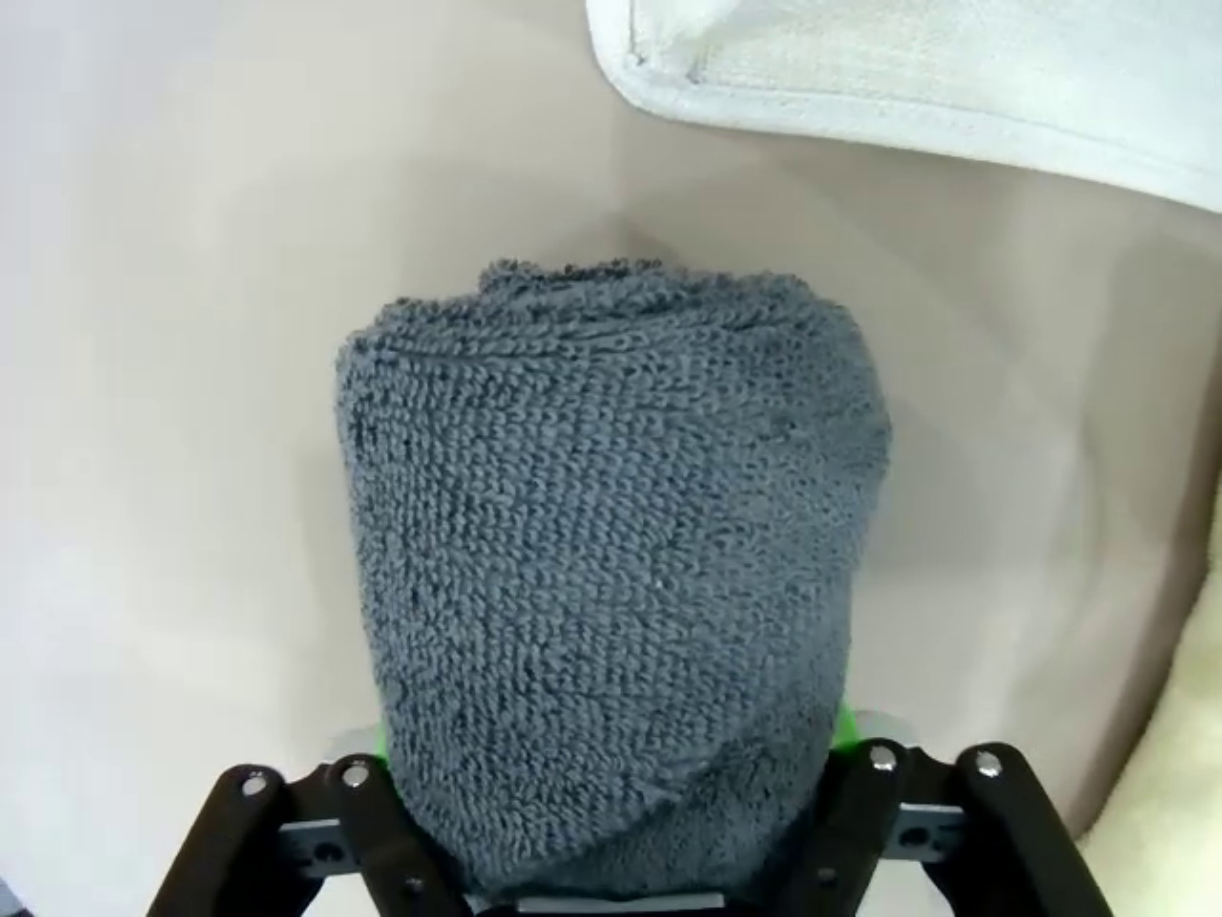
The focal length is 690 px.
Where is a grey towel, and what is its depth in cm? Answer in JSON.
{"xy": [617, 463], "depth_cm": 7.7}
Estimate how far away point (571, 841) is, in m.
0.083
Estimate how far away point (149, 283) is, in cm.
13.1
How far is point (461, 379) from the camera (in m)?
0.076
